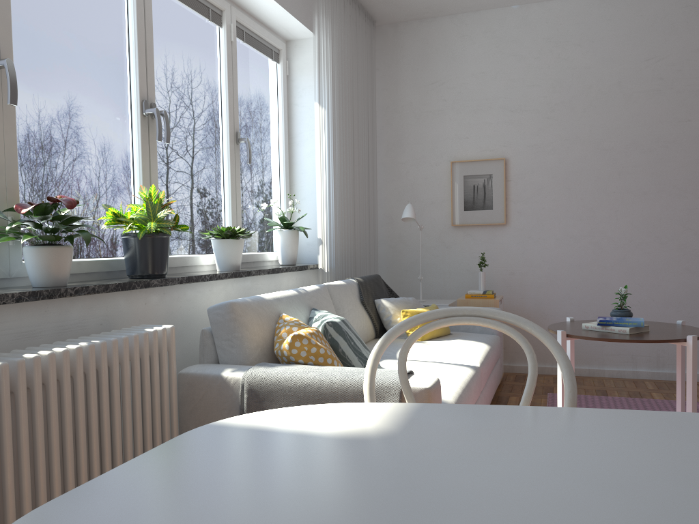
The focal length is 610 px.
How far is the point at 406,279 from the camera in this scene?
16.9 feet

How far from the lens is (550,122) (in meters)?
4.71

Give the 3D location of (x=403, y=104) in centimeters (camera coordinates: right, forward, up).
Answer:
(45, 508, 141)

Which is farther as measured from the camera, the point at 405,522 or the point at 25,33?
the point at 25,33

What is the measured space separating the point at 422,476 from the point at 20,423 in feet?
4.09

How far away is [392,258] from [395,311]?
4.66 ft

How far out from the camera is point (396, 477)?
724 millimetres

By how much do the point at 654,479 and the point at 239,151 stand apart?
3176 mm

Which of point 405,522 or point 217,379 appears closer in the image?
point 405,522

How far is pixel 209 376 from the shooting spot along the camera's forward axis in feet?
7.24

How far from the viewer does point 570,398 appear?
1099mm

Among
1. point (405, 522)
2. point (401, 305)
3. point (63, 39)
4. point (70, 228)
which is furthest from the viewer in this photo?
point (401, 305)

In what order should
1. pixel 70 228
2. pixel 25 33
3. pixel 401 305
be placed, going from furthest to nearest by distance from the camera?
pixel 401 305 > pixel 25 33 > pixel 70 228

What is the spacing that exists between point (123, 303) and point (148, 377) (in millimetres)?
357

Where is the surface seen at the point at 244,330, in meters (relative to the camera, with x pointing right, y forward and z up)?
(-0.41, 2.38, -0.23)

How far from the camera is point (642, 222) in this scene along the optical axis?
4.53 meters

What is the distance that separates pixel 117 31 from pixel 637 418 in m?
2.51

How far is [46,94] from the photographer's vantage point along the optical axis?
87.4 inches

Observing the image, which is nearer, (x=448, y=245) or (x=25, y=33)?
(x=25, y=33)

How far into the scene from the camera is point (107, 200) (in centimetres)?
252

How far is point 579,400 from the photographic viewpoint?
155 inches

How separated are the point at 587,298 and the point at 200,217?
3067 mm

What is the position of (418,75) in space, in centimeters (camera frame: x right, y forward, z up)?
(57, 503, 164)
